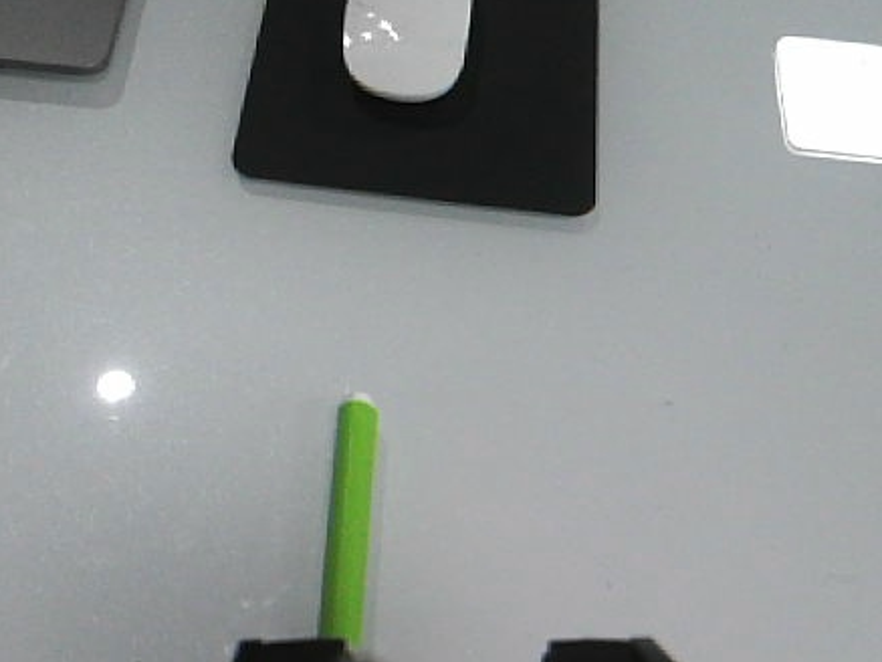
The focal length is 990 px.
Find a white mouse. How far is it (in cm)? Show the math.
Pixel: (402, 33)
Edge pixels: (344, 45), (465, 45)
Span in pixels = 465 - 344 = 121 px
True span ≈ 5.5 cm
Depth = focal length * true span / span in pixels = 990 * 5.5 / 121 = 45.0 cm
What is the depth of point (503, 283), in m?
0.427
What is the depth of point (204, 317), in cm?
40.8
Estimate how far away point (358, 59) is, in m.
0.453
